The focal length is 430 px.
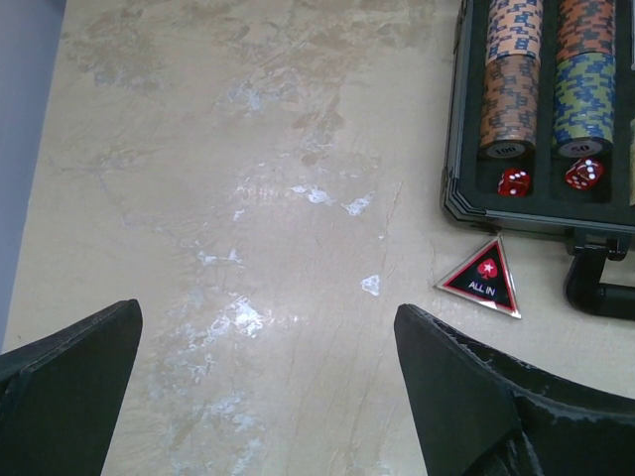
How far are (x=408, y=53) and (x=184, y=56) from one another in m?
0.223

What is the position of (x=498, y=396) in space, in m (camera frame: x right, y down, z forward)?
(0.033, 0.029, 0.079)

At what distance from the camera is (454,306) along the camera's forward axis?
358mm

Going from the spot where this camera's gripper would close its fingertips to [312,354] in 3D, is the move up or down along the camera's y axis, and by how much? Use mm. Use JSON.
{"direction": "down", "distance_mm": 72}

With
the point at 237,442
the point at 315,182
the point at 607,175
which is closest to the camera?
the point at 607,175

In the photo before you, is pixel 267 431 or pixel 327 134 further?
pixel 327 134

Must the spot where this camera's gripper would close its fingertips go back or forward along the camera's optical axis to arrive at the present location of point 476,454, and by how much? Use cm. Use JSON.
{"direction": "back", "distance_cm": 5.9}

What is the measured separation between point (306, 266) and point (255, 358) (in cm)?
9.0

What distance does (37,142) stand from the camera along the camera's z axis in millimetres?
422

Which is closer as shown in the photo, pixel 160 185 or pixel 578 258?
pixel 578 258

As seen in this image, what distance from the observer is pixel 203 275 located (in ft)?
1.240

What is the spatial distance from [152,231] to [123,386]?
283 mm

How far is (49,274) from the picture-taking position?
1.273ft

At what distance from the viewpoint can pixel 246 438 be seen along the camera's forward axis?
34.7cm

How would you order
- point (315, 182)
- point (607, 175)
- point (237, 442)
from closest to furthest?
point (607, 175) < point (237, 442) < point (315, 182)

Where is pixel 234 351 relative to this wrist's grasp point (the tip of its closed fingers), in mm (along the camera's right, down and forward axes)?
(-54, 72, 215)

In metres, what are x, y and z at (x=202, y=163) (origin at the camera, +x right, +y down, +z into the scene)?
(-0.110, -0.071, 0.401)

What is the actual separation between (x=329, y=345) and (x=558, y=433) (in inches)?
11.91

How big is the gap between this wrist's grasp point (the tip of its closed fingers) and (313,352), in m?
0.223

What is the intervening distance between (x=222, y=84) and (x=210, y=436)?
325 mm

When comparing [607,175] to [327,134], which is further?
[327,134]

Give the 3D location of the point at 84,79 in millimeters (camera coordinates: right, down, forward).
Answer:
(-245, -166, 432)

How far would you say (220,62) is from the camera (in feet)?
1.389

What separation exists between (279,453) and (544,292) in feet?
0.822

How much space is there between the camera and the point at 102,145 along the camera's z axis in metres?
0.413

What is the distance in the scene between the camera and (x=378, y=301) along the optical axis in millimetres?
363

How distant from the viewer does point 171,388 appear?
0.359 metres
